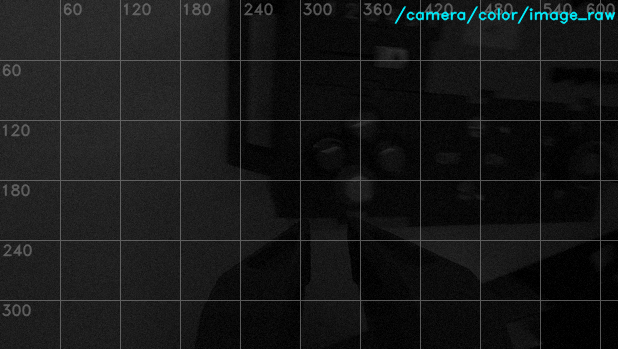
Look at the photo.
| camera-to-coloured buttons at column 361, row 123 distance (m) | 0.23 |
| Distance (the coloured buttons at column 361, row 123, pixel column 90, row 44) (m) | 0.24 |
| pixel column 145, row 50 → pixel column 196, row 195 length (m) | 0.14 |
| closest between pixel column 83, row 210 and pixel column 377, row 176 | pixel column 377, row 176 |
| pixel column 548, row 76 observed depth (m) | 0.26 |
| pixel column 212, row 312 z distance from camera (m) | 0.07 |
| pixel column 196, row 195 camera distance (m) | 0.31 |
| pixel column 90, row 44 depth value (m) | 0.26 |
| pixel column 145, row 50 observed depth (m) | 0.27 |
